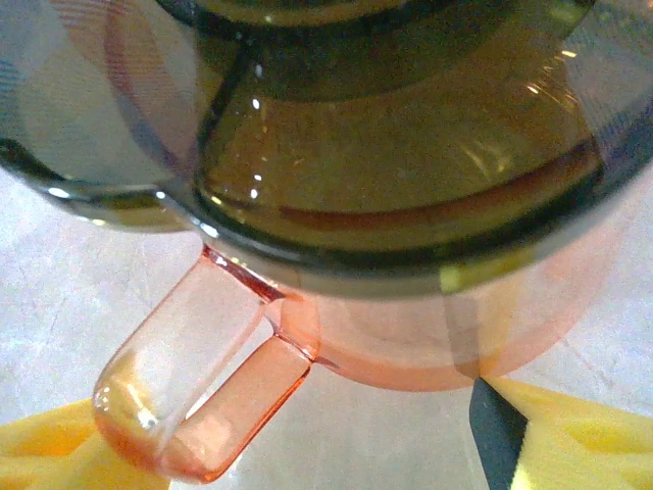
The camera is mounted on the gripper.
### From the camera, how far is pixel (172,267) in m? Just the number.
0.147

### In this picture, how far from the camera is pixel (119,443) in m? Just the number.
0.066

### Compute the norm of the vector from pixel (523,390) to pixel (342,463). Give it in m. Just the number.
0.057

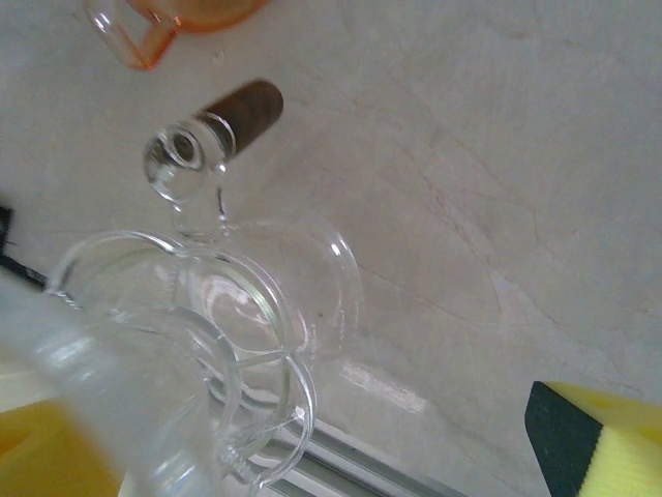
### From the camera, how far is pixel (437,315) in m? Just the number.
0.226

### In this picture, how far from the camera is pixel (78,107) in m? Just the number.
0.238

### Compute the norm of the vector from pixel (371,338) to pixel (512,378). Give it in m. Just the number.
0.081

